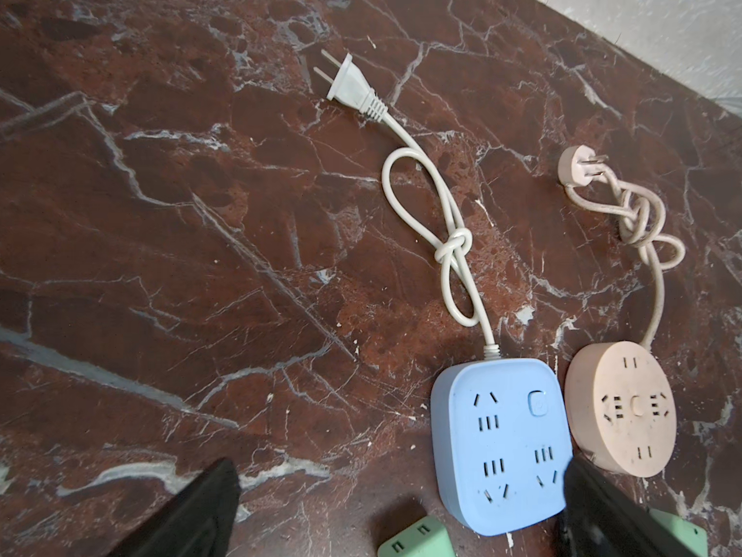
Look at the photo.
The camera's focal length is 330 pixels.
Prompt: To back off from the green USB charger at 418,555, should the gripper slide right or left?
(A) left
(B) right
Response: (A)

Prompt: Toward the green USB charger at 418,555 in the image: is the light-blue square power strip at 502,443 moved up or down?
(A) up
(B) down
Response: (B)

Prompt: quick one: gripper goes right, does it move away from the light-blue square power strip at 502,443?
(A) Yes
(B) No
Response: (B)

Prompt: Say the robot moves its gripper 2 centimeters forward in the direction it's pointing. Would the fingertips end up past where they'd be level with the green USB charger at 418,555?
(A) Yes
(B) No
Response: (B)

